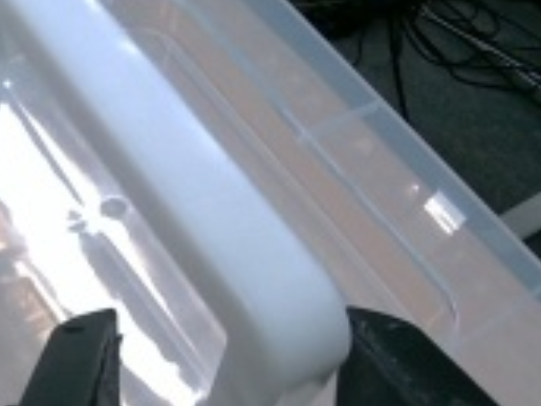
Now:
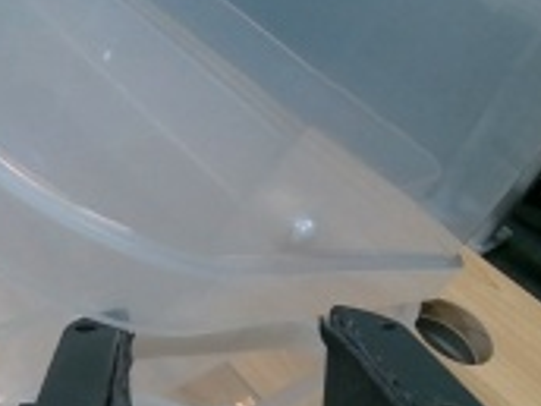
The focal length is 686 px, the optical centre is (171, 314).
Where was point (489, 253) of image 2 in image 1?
out of view
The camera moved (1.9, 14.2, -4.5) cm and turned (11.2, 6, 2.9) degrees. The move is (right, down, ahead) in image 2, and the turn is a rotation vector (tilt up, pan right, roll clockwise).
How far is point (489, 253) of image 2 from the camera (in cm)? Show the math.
Same point in image 1: out of view, so can't triangulate
Depth by eye ≈ 171.8 cm
